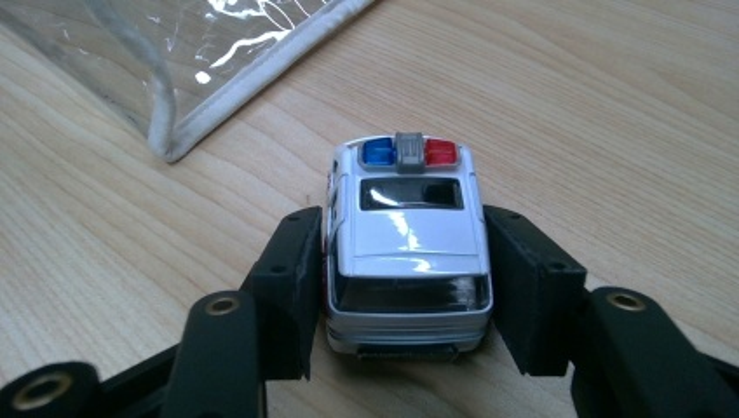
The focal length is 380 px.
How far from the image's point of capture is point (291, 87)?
0.500ft

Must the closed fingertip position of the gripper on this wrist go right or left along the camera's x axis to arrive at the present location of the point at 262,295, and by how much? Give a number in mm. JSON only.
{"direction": "left", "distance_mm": 28}

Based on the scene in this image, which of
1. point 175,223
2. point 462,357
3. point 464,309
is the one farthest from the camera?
point 175,223

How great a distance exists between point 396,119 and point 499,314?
0.09 m

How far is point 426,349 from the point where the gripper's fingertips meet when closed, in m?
0.04

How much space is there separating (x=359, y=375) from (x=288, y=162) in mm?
73

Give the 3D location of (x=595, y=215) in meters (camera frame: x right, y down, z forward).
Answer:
(0.073, 0.002, 0.121)

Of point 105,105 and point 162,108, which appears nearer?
point 162,108

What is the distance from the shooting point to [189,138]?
0.13 metres

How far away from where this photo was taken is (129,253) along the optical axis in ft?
0.38

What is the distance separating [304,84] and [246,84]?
22 millimetres

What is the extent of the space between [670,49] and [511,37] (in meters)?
0.07

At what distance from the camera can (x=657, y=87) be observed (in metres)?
0.15

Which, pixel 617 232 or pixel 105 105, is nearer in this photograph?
pixel 617 232

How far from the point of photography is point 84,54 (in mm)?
165

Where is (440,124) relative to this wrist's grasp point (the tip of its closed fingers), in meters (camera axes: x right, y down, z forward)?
(0.018, -0.038, 0.029)

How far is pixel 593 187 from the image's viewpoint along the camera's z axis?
4.98 inches

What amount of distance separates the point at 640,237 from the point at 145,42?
15.8 cm

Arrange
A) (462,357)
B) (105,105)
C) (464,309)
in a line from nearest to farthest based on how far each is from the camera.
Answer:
(464,309) < (462,357) < (105,105)

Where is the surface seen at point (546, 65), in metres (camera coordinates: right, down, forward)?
(0.075, -0.061, 0.160)

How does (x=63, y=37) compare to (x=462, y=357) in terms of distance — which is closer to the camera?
(x=462, y=357)

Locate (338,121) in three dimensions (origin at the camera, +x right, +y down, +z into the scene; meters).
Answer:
(-0.011, -0.033, 0.143)

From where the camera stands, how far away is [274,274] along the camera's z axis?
0.220 ft

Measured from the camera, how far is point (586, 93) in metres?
0.15

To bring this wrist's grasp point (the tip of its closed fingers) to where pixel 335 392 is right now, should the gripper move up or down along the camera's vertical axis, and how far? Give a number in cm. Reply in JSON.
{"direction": "down", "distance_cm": 4.0}

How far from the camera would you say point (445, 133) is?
139mm

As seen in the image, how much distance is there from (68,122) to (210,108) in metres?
0.06
